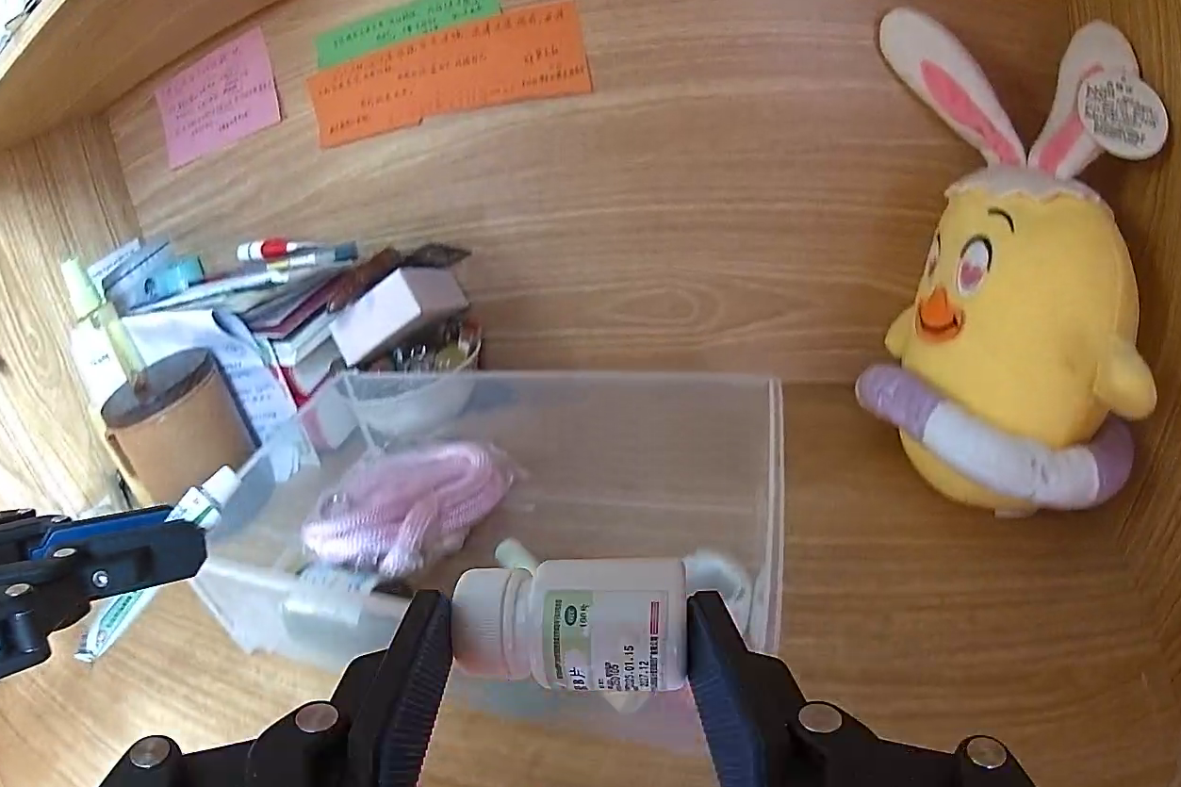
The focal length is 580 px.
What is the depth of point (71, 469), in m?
0.40
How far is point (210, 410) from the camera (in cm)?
32.8
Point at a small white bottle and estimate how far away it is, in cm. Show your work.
Position in the image: (586, 627)
Endpoints: (569, 560), (569, 689)
Span in the image = 689 - 560 = 129 px
Actual span: about 2.7 cm
Distance = focal length * actual span / span in the image = 580 * 2.7 / 129 = 12.1 cm
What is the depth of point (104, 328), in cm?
31.5
